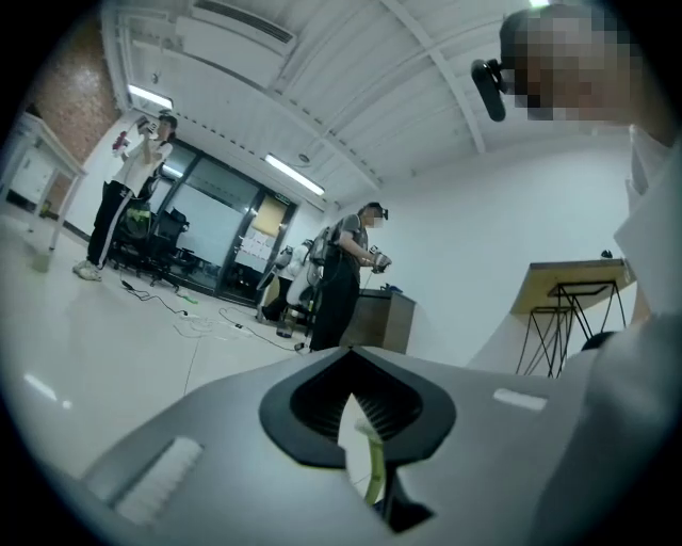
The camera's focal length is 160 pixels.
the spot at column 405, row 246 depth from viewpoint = 1.97 metres
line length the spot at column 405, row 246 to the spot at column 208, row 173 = 3.98 metres
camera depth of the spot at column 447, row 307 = 1.36 metres
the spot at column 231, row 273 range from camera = 2.77 metres
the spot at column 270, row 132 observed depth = 2.12 metres
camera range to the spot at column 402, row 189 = 2.38 metres
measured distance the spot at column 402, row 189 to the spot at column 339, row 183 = 1.36 metres
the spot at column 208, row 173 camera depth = 2.40 metres
